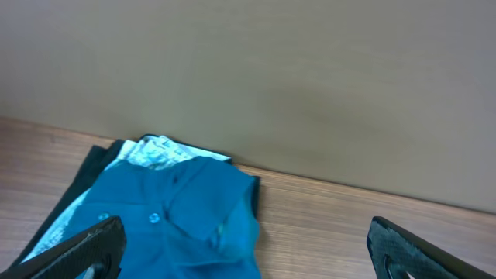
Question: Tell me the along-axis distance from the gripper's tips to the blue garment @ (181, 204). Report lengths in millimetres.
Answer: 172mm

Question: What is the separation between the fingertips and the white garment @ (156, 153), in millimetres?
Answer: 331mm

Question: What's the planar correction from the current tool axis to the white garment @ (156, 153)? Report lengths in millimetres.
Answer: 144mm to the left, 121mm down

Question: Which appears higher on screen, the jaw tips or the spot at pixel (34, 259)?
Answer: the jaw tips

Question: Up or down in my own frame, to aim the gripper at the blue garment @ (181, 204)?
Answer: down

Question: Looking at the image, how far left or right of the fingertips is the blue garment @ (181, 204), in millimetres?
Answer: 81mm to the left

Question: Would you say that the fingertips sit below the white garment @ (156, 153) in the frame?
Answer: yes

